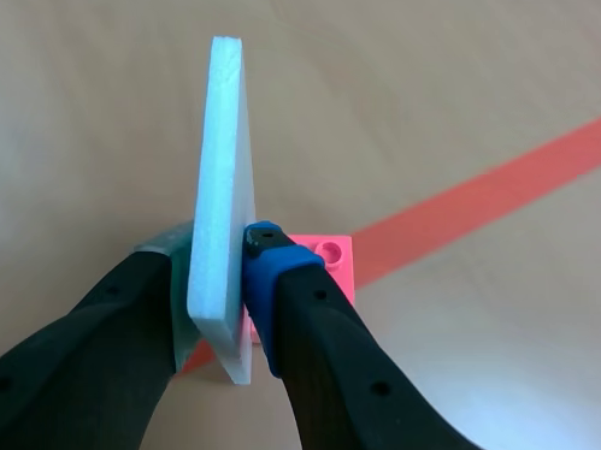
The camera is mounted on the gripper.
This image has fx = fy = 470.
Input: Need depth of the thin white leaf-printed card at (221, 148) from the camera. (Unit: centimeters) A rough figure will do. Return JSON.
Output: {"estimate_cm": 10}
Input: the depth at point (472, 253), in centimeters? A rough figure will do. Return JSON.
Output: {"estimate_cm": 20}
Input: Depth-wise, which is further back, point (370, 105) or point (599, 404)? Return JSON.
Output: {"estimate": "point (370, 105)"}
Input: Tell me the distance from the camera to point (88, 98). (Unit: centimeters) A rough figure will do. Return JSON.
Output: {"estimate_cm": 21}
Input: How far does the camera sit from point (530, 175), in centimeters? A rough figure will do. Return JSON.
Output: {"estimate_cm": 22}
